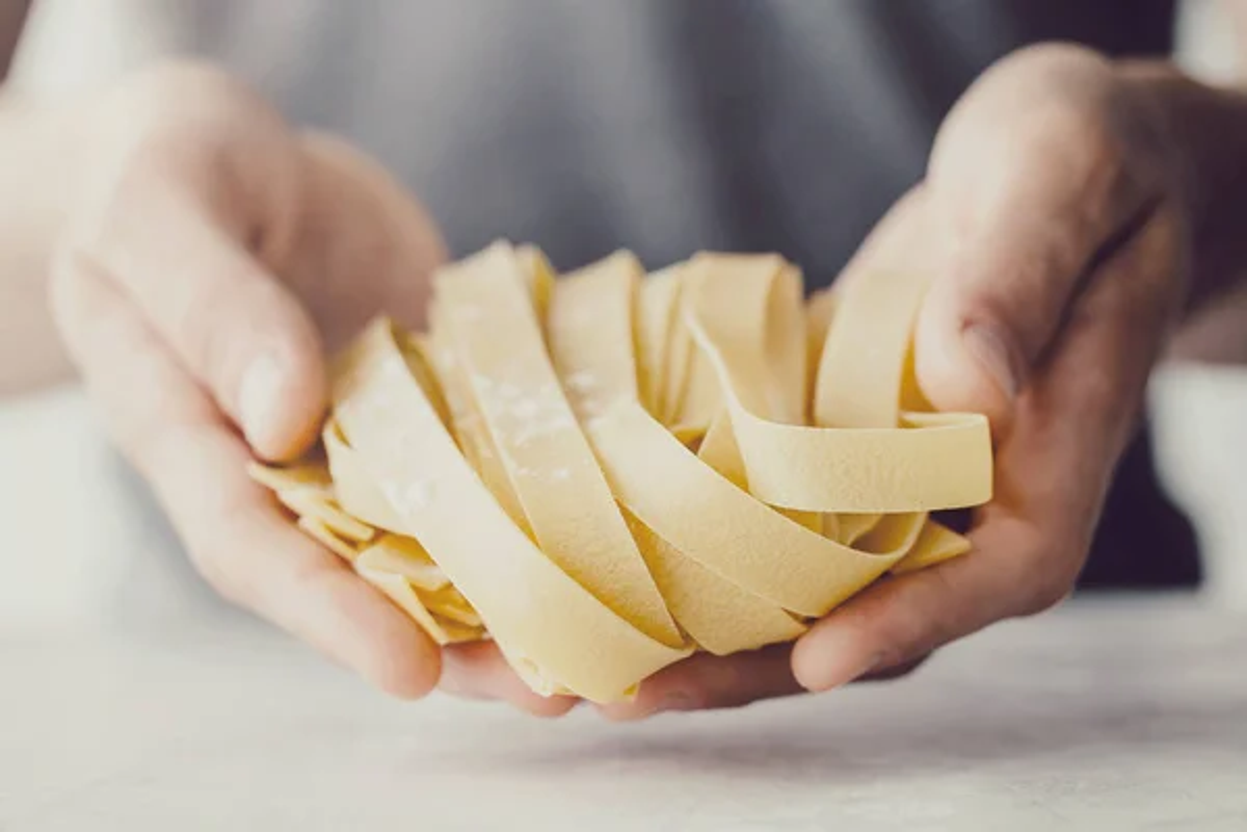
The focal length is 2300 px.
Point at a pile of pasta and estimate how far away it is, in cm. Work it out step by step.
Location: (634, 462)
Edge pixels: (260, 481), (990, 444)
Size in the image = √((990 - 260)² + (481 - 444)²) = 731 px
Actual size ≈ 14.0 cm
Depth = focal length × actual size / size in the image = 2300 × 14.0 / 731 = 44.0 cm
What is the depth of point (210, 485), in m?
0.482
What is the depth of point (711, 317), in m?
0.480
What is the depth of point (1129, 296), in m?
0.491
